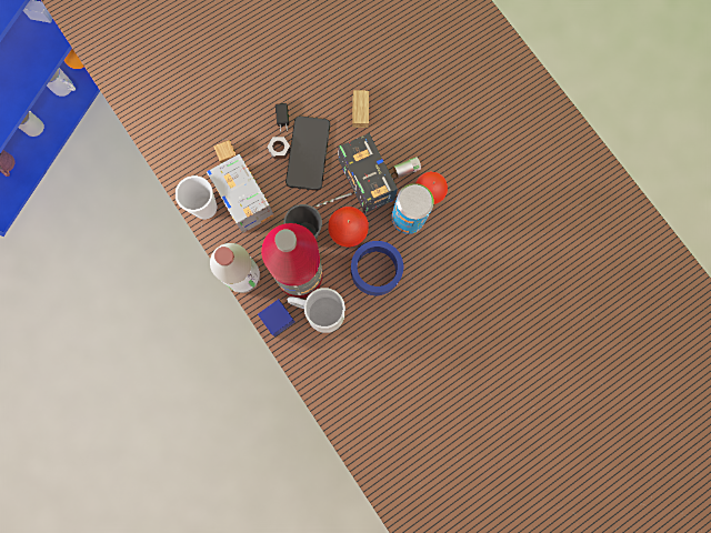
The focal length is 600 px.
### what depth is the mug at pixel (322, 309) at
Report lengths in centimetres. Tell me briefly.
The depth is 114.6 cm.

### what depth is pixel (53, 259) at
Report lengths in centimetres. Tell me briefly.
The depth is 201.4 cm.

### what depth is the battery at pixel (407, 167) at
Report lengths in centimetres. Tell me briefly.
The depth is 117.9 cm.

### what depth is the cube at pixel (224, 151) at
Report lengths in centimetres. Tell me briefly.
The depth is 116.8 cm.

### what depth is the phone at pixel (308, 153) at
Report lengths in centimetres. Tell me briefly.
The depth is 119.8 cm.

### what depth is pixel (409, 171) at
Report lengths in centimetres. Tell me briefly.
The depth is 118.4 cm.

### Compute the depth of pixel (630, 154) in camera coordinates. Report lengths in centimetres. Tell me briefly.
Around 213.2 cm.

